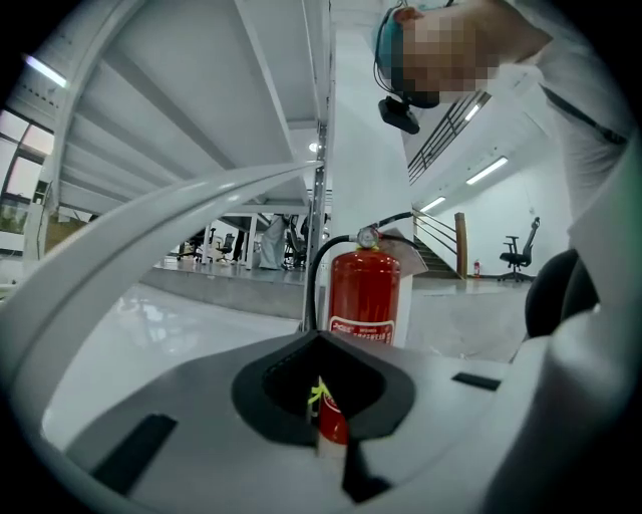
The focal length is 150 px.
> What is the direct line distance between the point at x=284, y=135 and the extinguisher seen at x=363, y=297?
0.288 m
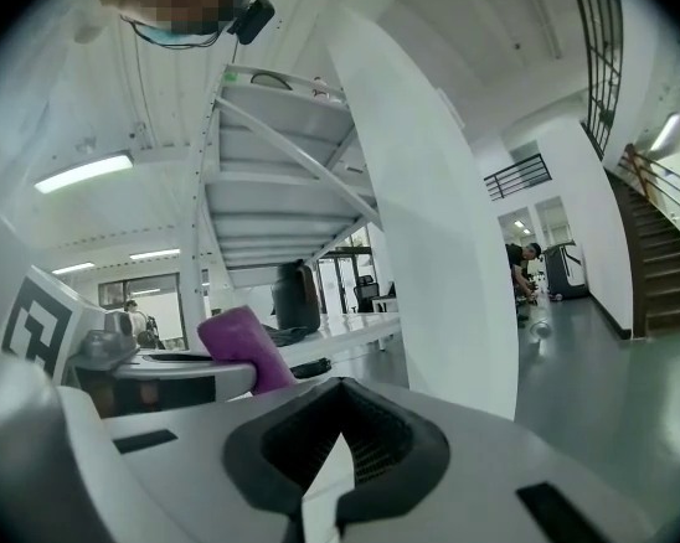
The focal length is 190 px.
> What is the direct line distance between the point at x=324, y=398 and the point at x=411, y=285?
0.382 m
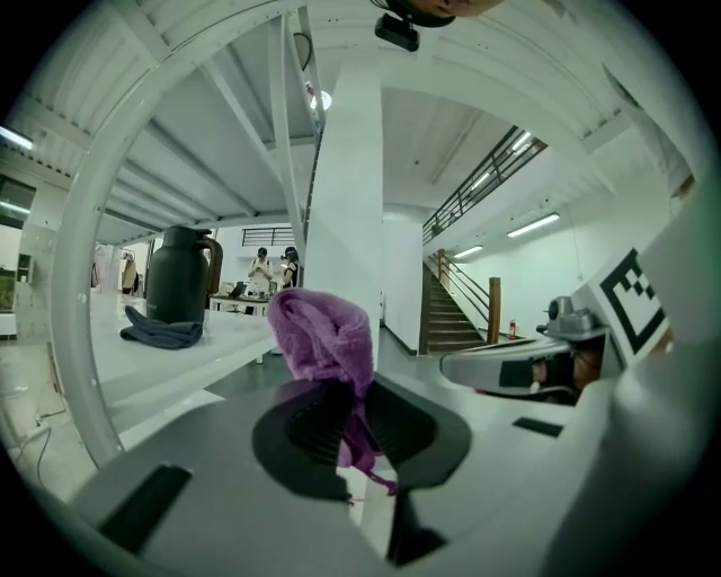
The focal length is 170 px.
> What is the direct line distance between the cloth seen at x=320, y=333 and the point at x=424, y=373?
2.128 m
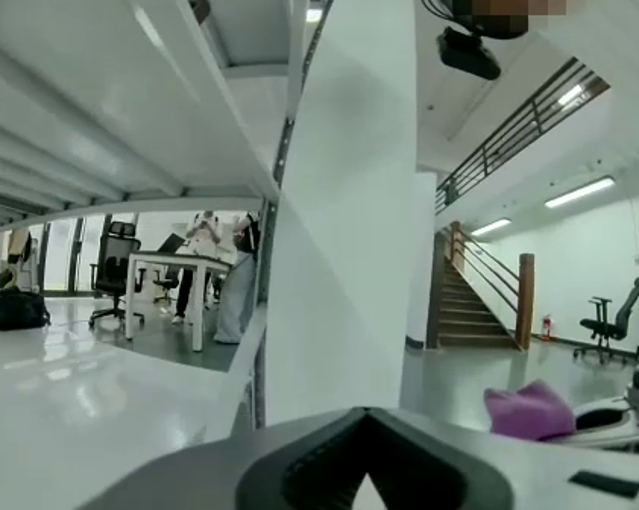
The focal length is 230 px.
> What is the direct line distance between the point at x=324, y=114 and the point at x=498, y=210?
4.648 m
